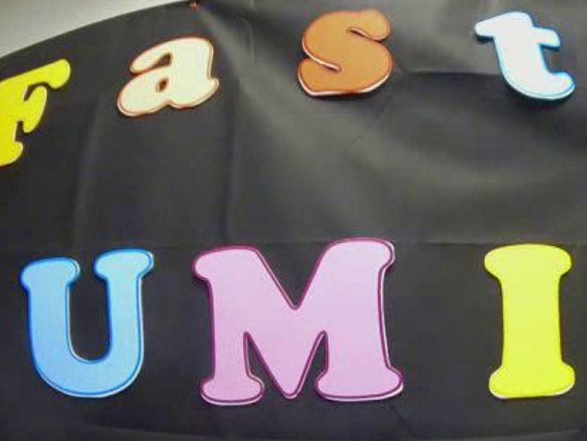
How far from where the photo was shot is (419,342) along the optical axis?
709mm

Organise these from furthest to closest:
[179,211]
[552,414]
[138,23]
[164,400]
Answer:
1. [138,23]
2. [179,211]
3. [164,400]
4. [552,414]

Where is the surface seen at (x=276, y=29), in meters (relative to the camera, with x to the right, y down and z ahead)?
(-0.059, -0.504, 0.987)

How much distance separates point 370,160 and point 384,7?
1.564 feet

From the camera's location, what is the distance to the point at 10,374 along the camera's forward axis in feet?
2.720

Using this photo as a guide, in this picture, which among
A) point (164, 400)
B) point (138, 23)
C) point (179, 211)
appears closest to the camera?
point (164, 400)

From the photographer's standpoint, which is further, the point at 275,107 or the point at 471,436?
the point at 275,107

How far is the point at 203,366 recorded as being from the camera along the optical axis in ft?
2.524

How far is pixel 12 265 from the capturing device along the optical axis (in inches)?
35.86

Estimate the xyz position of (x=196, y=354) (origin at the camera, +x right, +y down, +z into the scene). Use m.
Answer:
(-0.177, 0.261, 0.778)

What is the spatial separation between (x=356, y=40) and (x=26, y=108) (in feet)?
2.804

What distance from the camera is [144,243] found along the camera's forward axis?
0.864m

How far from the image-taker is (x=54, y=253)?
2.941ft

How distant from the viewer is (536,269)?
0.710 metres

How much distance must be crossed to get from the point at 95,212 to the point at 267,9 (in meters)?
0.650

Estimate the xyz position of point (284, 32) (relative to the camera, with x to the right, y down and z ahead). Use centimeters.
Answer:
(-3.9, -49.1, 98.0)

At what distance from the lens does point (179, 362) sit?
2.556 ft

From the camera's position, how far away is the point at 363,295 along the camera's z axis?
0.754 metres

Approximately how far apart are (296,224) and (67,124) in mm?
651

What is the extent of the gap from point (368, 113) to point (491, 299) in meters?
0.461

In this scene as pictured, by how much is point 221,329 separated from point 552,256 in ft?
1.958

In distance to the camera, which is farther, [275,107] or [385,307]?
[275,107]
